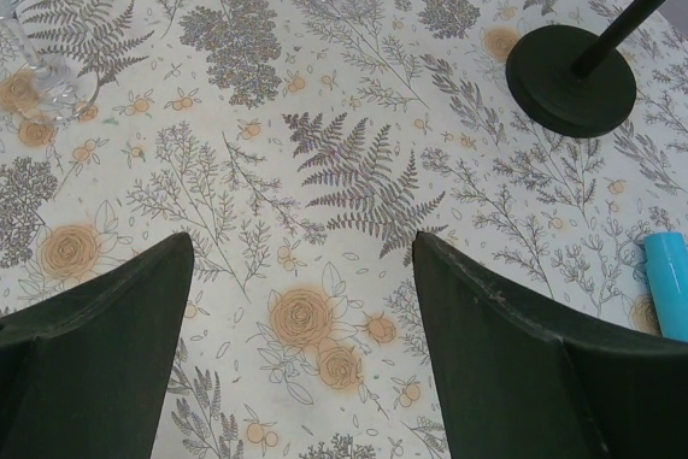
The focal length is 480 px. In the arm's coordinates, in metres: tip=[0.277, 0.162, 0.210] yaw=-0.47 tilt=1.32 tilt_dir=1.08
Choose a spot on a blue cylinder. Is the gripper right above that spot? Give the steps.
Blue cylinder: pixel (669, 263)
Where the gripper would land: (280, 335)
Offset right in the image: about 0.283 m
Offset up in the image: about 0.051 m
Image right, in the arm's axes = (cos(yaw), sin(yaw)) = (cos(-0.47), sin(-0.47)) = (0.892, -0.453)
Image up, in the arm's axes = (-sin(yaw), cos(yaw)) = (0.453, 0.892)
Move = offset right * image right + offset up * image up = 0.283 * (0.892, -0.453) + 0.051 * (0.453, 0.892) = (0.276, -0.083) m
Target = tip + move = (0.277, 0.162) + (0.276, -0.083) = (0.553, 0.079) m
Length of the move = sqrt(0.276^2 + (-0.083)^2) = 0.288 m
Lined up (within 0.02 m)? 0.288 >= 0.02, so no
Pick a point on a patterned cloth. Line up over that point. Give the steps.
Patterned cloth: pixel (262, 124)
Where the gripper would land: (280, 335)
Offset right in the image: about -0.020 m
Offset up in the image: about 0.165 m
Image right, in the arm's axes = (cos(yaw), sin(yaw)) = (cos(-0.47), sin(-0.47)) = (0.892, -0.453)
Image up, in the arm's axes = (-sin(yaw), cos(yaw)) = (0.453, 0.892)
Move = offset right * image right + offset up * image up = -0.020 * (0.892, -0.453) + 0.165 * (0.453, 0.892) = (0.057, 0.156) m
Target = tip + move = (0.277, 0.162) + (0.057, 0.156) = (0.334, 0.318) m
Length of the move = sqrt(0.057^2 + 0.156^2) = 0.166 m
Lined up before moving (within 0.02 m)? 0.166 >= 0.02, so no
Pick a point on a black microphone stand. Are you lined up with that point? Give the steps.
Black microphone stand: pixel (569, 78)
Where the gripper would land: (280, 335)
Offset right in the image: about 0.246 m
Offset up in the image: about 0.215 m
Image right, in the arm's axes = (cos(yaw), sin(yaw)) = (cos(-0.47), sin(-0.47)) = (0.892, -0.453)
Image up, in the arm's axes = (-sin(yaw), cos(yaw)) = (0.453, 0.892)
Move = offset right * image right + offset up * image up = 0.246 * (0.892, -0.453) + 0.215 * (0.453, 0.892) = (0.317, 0.080) m
Target = tip + move = (0.277, 0.162) + (0.317, 0.080) = (0.594, 0.242) m
Length of the move = sqrt(0.317^2 + 0.080^2) = 0.327 m
Lined up (within 0.02 m)? 0.327 >= 0.02, so no
